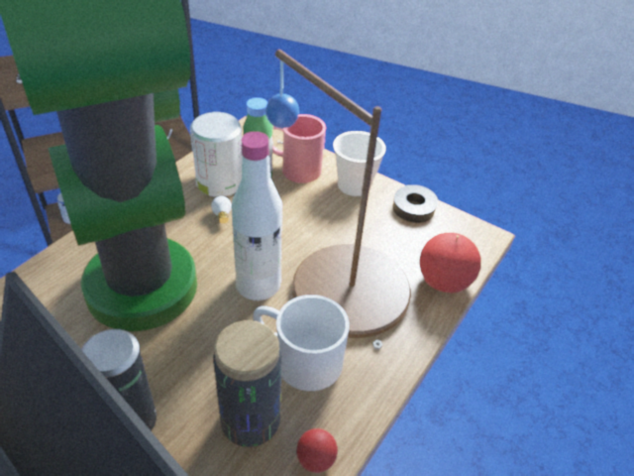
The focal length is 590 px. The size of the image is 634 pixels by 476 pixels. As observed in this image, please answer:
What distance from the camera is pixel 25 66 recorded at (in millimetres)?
392

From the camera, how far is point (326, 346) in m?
0.719

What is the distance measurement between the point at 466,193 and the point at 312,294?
5.928ft

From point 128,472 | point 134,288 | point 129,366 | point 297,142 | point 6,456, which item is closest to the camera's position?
point 128,472

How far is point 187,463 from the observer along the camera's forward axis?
610mm

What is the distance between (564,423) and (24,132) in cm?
239.8

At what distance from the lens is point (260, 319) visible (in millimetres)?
695

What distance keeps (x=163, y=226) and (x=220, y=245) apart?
14.8cm

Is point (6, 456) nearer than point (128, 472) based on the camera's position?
No

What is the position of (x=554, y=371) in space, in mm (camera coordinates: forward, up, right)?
(1835, -415, 739)

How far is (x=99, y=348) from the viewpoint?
546 millimetres

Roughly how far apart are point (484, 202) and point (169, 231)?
5.904ft

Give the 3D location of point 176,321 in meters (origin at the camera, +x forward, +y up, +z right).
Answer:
(0.738, -0.105, -0.176)

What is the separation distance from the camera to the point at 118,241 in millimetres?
653

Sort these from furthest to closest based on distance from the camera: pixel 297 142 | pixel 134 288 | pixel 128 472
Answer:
pixel 297 142 → pixel 134 288 → pixel 128 472

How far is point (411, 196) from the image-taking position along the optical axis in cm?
92.3

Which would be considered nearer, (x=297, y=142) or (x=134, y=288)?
(x=134, y=288)

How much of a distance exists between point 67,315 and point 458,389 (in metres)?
1.319

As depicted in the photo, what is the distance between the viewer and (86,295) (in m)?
0.718

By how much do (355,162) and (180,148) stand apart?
128.8 cm

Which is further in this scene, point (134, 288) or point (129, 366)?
point (134, 288)

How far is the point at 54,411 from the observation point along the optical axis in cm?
50.0

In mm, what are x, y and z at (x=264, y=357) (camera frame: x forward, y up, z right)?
(540, -109, -49)
